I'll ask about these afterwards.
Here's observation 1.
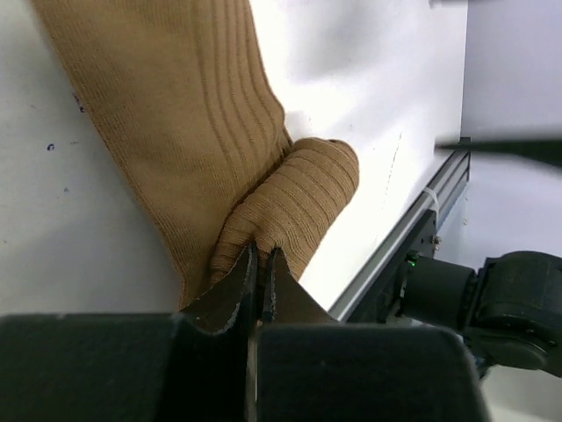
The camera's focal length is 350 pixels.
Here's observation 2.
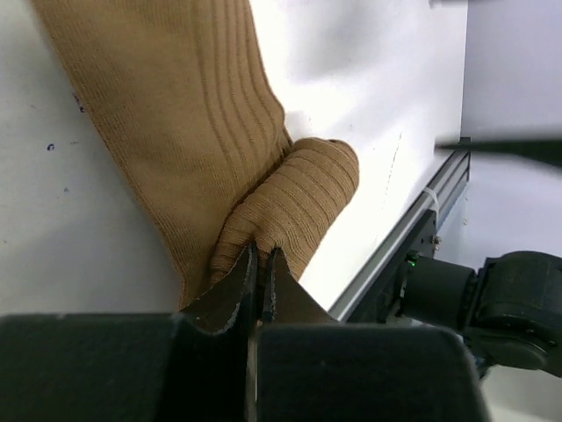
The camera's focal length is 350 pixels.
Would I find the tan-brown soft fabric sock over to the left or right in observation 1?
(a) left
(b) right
(a) left

